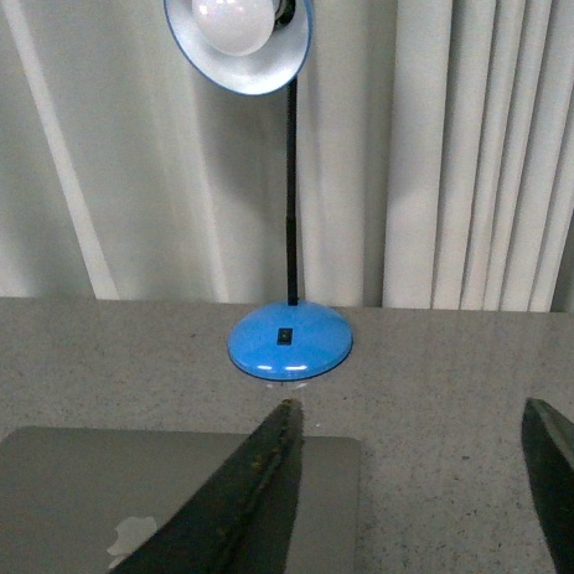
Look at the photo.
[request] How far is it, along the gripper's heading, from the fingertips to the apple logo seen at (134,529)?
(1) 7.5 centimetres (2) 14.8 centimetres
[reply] (2)
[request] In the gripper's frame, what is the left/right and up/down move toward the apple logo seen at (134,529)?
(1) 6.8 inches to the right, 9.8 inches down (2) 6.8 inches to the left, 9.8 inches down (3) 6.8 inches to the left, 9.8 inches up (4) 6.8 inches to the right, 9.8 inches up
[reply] (2)
